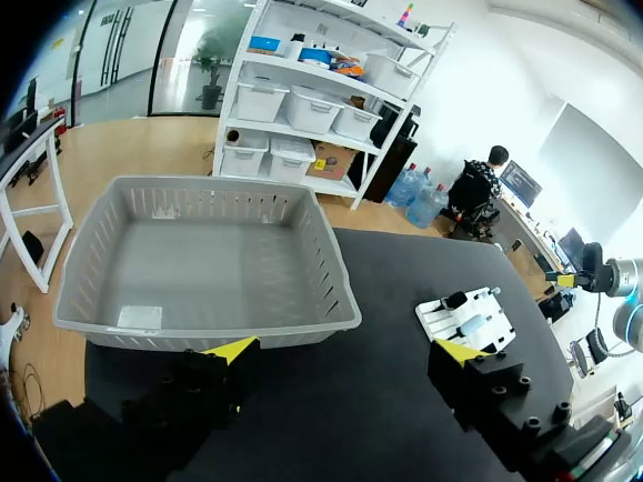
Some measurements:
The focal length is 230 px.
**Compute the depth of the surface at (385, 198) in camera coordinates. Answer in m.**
About 2.245 m

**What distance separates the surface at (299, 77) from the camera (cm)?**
About 147.5 cm

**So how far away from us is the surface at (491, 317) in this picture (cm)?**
About 39.7 cm

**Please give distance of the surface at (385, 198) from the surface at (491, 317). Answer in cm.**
About 195.9 cm

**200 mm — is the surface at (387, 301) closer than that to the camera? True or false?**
False

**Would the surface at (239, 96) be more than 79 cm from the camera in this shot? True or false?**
True

